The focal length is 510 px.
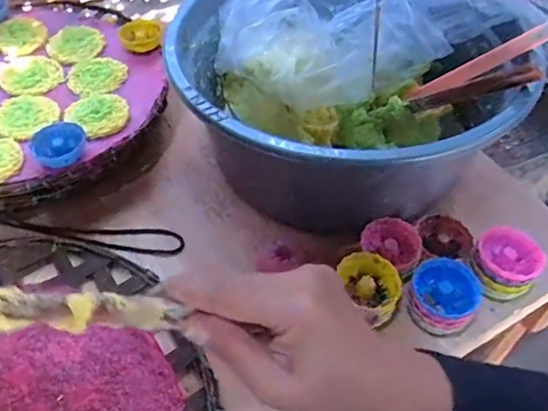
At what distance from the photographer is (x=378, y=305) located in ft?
1.690

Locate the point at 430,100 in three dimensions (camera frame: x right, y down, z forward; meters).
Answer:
(0.184, -0.127, 0.604)

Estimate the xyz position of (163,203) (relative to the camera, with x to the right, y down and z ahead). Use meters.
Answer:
(-0.138, -0.004, 0.630)

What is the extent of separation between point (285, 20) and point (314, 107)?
12.2cm

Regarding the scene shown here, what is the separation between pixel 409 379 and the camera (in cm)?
30.2

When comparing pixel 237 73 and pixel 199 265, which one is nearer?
pixel 199 265

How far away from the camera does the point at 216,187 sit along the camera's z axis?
2.131 feet

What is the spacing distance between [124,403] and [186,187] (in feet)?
0.871

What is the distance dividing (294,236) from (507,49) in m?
0.311

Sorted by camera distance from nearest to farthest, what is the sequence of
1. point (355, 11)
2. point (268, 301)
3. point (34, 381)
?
point (268, 301)
point (34, 381)
point (355, 11)

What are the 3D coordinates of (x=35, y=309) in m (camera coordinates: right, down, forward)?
(-0.103, 0.044, 0.223)

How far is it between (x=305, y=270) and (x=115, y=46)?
1.854 feet

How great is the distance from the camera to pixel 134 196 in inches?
24.94

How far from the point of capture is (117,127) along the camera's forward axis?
60.4cm

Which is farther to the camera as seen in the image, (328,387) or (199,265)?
(199,265)

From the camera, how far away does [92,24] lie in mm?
734

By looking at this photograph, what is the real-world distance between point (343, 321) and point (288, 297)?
42 millimetres

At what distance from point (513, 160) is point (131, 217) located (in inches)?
27.80

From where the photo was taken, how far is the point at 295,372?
26.7cm

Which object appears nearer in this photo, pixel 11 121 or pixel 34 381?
pixel 34 381

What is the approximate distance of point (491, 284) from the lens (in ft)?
1.758

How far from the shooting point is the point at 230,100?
28.80 inches

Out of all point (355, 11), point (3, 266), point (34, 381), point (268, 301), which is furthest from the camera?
point (355, 11)
